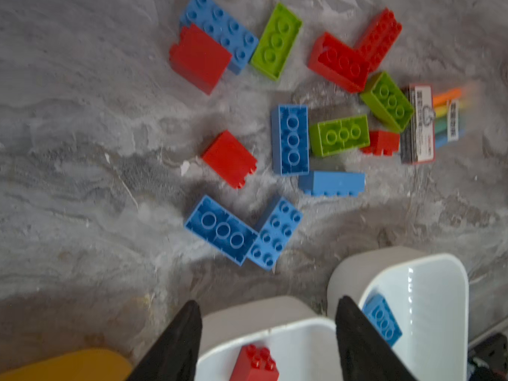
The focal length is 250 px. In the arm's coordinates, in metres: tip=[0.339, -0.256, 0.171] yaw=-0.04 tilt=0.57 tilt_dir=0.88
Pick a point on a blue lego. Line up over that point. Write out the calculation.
Blue lego: pixel (288, 117)
Where the gripper would land: (208, 228)
Gap right in the picture ≈ 0.077 m
Gap up in the picture ≈ 0.094 m
Picture right, in the arm's axes = (cos(yaw), sin(yaw)) = (cos(-0.04), sin(-0.04)) = (0.999, -0.040)
Picture up, in the arm's axes = (-sin(yaw), cos(yaw)) = (0.040, 0.999)
Move = gap right × picture right + gap up × picture up = 0.077 × (0.999, -0.040) + 0.094 × (0.040, 0.999) = (0.081, 0.091) m
Target = tip + move = (0.339, -0.256) + (0.081, 0.091) = (0.420, -0.165) m
Length of the move = √(0.081² + 0.091²) = 0.122 m
Lined up to begin with (within 0.02 m)? 0.122 ≥ 0.02, so no
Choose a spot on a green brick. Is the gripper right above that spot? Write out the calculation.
Green brick: pixel (281, 32)
Where the gripper would land: (208, 228)
Gap right in the picture ≈ 0.073 m
Gap up in the picture ≈ 0.174 m
Picture right, in the arm's axes = (cos(yaw), sin(yaw)) = (cos(-0.04), sin(-0.04)) = (0.999, -0.040)
Picture up, in the arm's axes = (-sin(yaw), cos(yaw)) = (0.040, 0.999)
Move = gap right × picture right + gap up × picture up = 0.073 × (0.999, -0.040) + 0.174 × (0.040, 0.999) = (0.080, 0.171) m
Target = tip + move = (0.339, -0.256) + (0.080, 0.171) = (0.419, -0.085) m
Length of the move = √(0.080² + 0.171²) = 0.189 m
Lined up (within 0.02 m)? 0.189 ≥ 0.02, so no
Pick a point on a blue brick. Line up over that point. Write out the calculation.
Blue brick: pixel (204, 13)
Where the gripper would land: (208, 228)
Gap right in the picture ≈ -0.003 m
Gap up in the picture ≈ 0.172 m
Picture right, in the arm's axes = (cos(yaw), sin(yaw)) = (cos(-0.04), sin(-0.04)) = (0.999, -0.040)
Picture up, in the arm's axes = (-sin(yaw), cos(yaw)) = (0.040, 0.999)
Move = gap right × picture right + gap up × picture up = -0.003 × (0.999, -0.040) + 0.172 × (0.040, 0.999) = (0.004, 0.172) m
Target = tip + move = (0.339, -0.256) + (0.004, 0.172) = (0.343, -0.084) m
Length of the move = √(0.004² + 0.172²) = 0.172 m
Lined up to begin with (within 0.02 m)? 0.172 ≥ 0.02, so no
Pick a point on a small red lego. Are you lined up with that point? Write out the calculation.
Small red lego: pixel (226, 155)
Where the gripper would land: (208, 228)
Gap right in the picture ≈ 0.014 m
Gap up in the picture ≈ 0.060 m
Picture right, in the arm's axes = (cos(yaw), sin(yaw)) = (cos(-0.04), sin(-0.04)) = (0.999, -0.040)
Picture up, in the arm's axes = (-sin(yaw), cos(yaw)) = (0.040, 0.999)
Move = gap right × picture right + gap up × picture up = 0.014 × (0.999, -0.040) + 0.060 × (0.040, 0.999) = (0.016, 0.059) m
Target = tip + move = (0.339, -0.256) + (0.016, 0.059) = (0.355, -0.197) m
Length of the move = √(0.016² + 0.059²) = 0.061 m
Lined up (within 0.02 m)? 0.061 ≥ 0.02, so no
